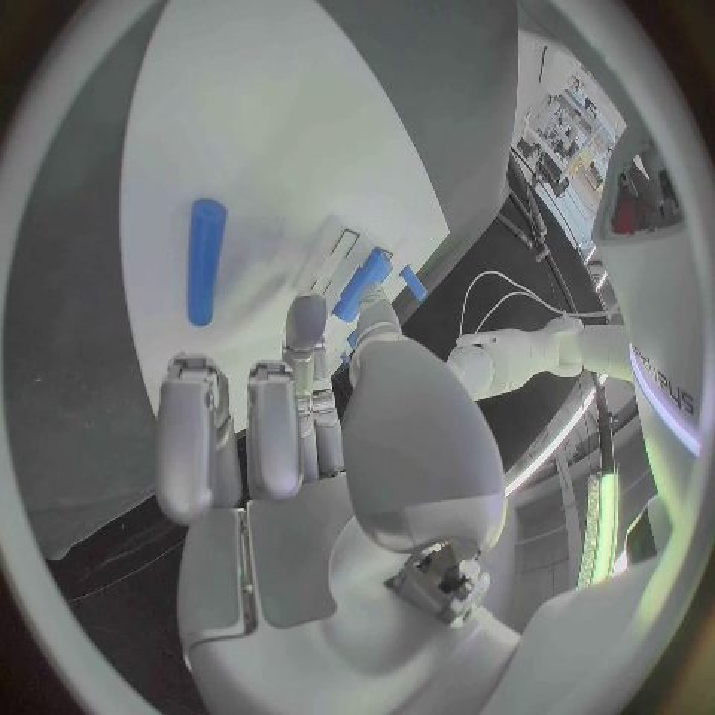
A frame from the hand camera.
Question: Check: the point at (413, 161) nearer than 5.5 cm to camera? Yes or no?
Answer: No.

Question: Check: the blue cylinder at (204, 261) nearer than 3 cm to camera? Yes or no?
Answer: No.

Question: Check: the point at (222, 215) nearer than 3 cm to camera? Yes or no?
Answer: No.

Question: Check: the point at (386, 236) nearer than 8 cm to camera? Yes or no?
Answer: No.

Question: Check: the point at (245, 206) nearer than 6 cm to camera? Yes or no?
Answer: No.

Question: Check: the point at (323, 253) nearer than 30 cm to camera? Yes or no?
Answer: Yes.

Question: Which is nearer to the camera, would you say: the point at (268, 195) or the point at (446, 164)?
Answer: The point at (268, 195).

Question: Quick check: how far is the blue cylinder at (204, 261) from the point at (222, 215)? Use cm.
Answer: 1.7 cm.

